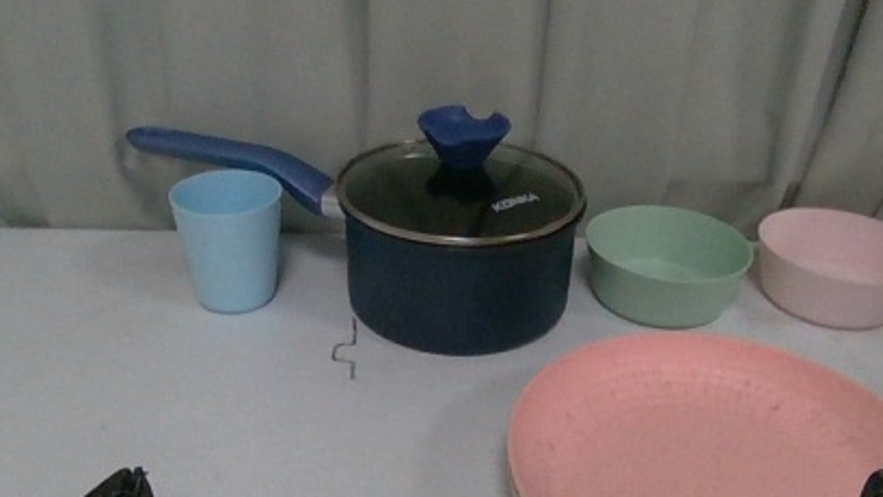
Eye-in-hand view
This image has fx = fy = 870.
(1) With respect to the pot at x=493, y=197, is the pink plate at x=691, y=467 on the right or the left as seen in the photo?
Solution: Right.
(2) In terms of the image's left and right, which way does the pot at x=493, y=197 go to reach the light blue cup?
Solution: Left.
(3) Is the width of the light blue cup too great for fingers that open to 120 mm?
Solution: No.
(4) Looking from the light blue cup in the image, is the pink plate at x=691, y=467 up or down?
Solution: Down.
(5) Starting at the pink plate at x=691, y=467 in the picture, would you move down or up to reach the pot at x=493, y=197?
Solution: Up.
